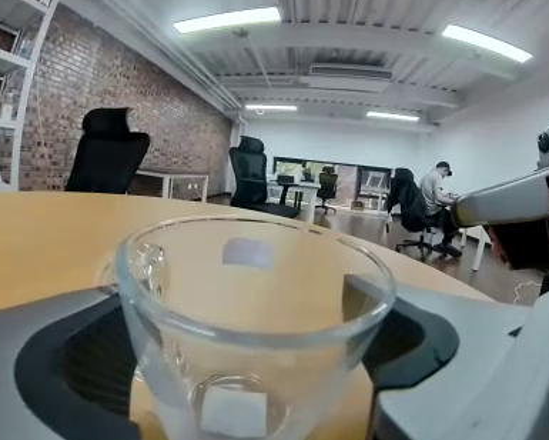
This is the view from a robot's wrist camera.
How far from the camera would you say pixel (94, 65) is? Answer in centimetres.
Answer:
158.0
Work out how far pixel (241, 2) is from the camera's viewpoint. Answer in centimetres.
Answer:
169.7
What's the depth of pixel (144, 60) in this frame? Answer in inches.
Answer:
88.7
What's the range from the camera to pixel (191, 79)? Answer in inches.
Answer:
128.1
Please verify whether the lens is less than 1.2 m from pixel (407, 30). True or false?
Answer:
false
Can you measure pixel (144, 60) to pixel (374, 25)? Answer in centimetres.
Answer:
325.2
